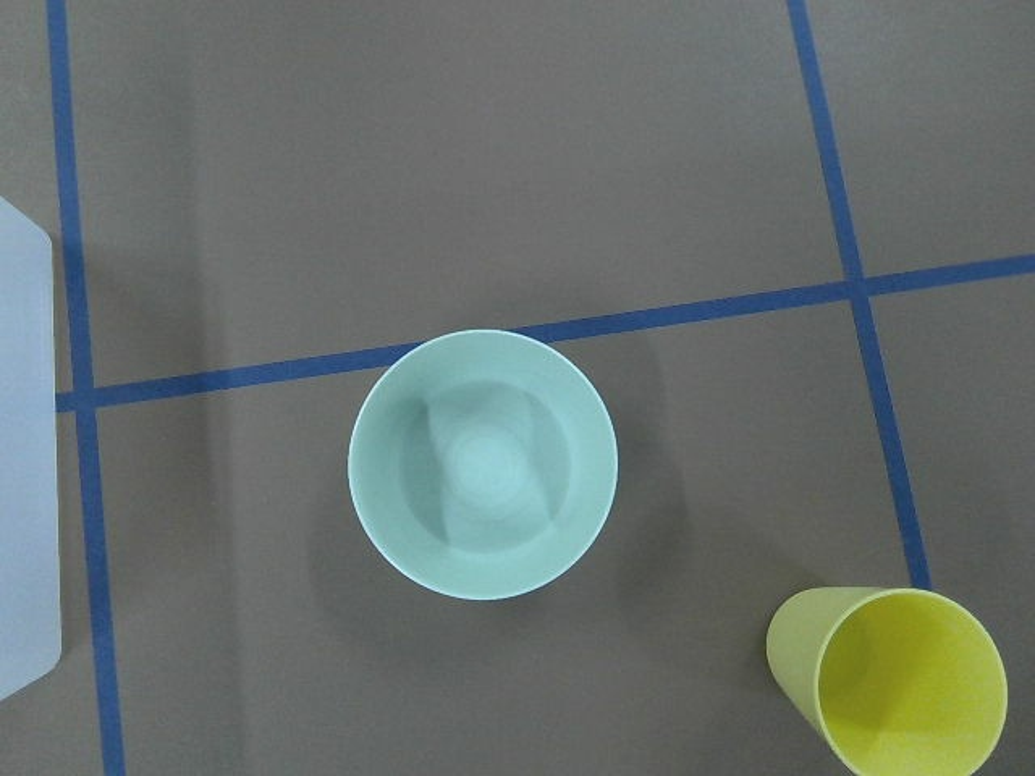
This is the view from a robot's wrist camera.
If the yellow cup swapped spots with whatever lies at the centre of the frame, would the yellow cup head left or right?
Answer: left
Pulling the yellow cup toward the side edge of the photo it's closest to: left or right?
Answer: right
